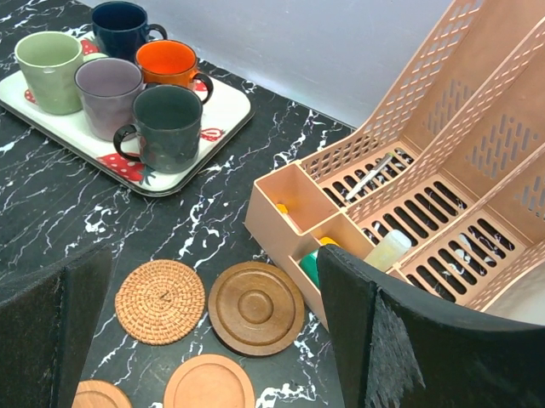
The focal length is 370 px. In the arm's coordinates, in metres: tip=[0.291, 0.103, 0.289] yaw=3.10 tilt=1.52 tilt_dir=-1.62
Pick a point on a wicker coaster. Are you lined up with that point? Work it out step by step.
Wicker coaster: at (162, 293)
Spot straight below the gripper: (197, 388)
Offset right in the image ≈ -0.044 m
Offset up in the image ≈ 0.098 m
Image right, in the arm's axes = (cos(yaw), sin(yaw)) = (cos(3.10), sin(3.10)) = (-0.999, 0.042)
Image up, in the arm's axes = (-sin(yaw), cos(yaw)) = (-0.042, -0.999)
Move = offset right · image right + offset up · image up = -0.044 · (-0.999, 0.042) + 0.098 · (-0.042, -0.999) = (0.040, -0.100) m
New position = tip + move = (0.291, 0.103) + (0.040, -0.100) = (0.331, 0.003) m
Length of the move = √(0.040² + (-0.100)²) = 0.108 m
Lined up (within 0.02 m)? 0.108 ≥ 0.02, so no
